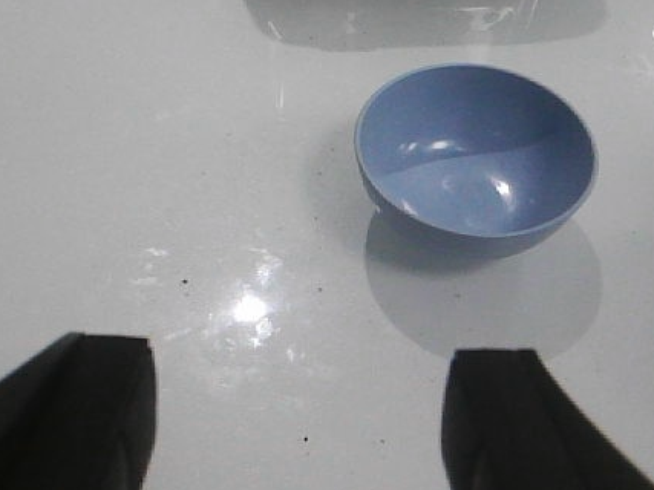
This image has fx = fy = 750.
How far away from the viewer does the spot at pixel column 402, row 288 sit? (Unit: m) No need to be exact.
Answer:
about 0.43 meters
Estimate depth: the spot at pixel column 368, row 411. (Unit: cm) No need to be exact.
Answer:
about 39 centimeters
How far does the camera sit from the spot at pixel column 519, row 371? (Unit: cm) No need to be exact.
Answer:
about 11 centimeters
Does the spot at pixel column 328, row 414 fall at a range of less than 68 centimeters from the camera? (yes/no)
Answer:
yes
